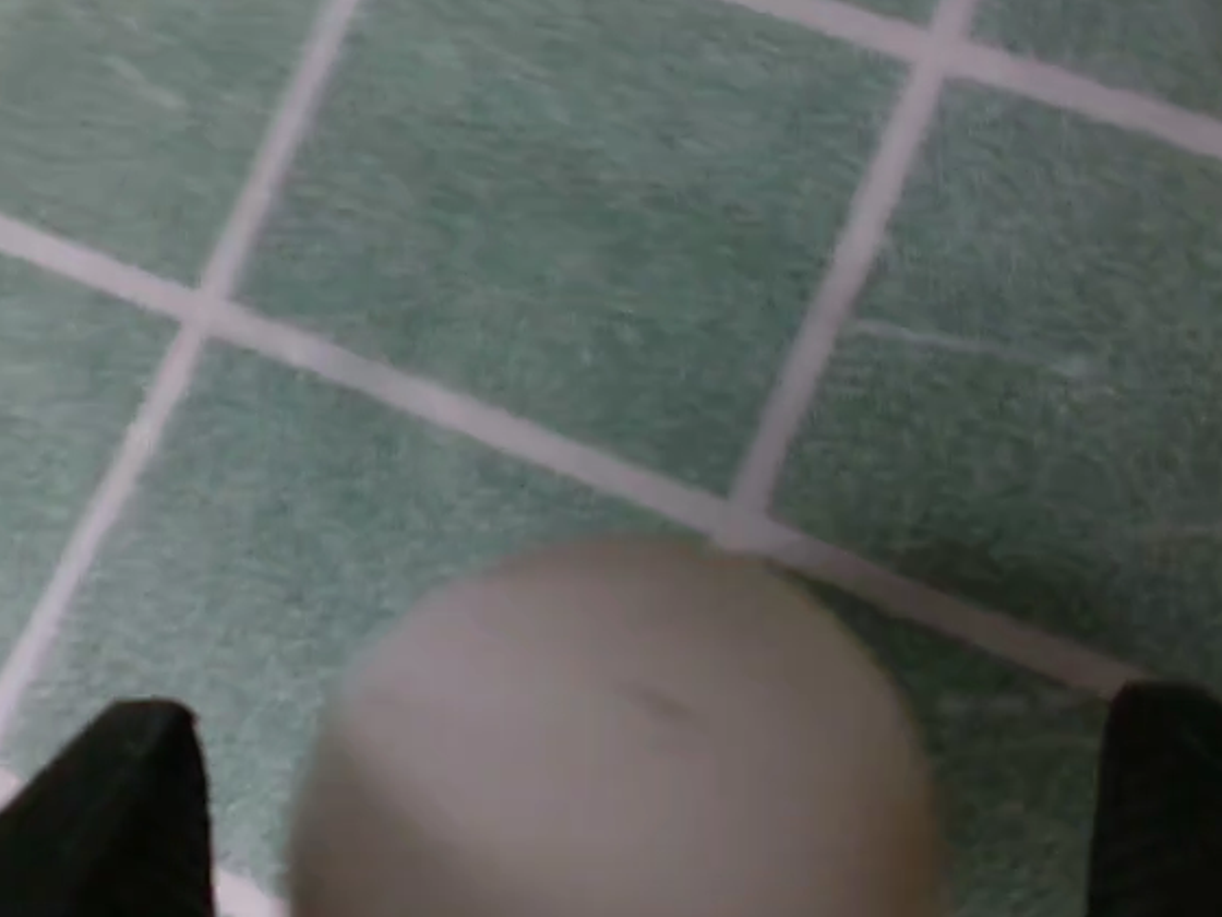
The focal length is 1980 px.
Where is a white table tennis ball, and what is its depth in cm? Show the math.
Location: (607, 889)
Edge pixels: (295, 810), (932, 810)
Span in pixels = 932 − 295 = 637 px
True span ≈ 3.6 cm
Depth = focal length × true span / span in pixels = 1980 × 3.6 / 637 = 11.2 cm
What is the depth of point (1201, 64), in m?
0.15
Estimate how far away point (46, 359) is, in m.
0.17
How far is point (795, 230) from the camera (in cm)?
15.8
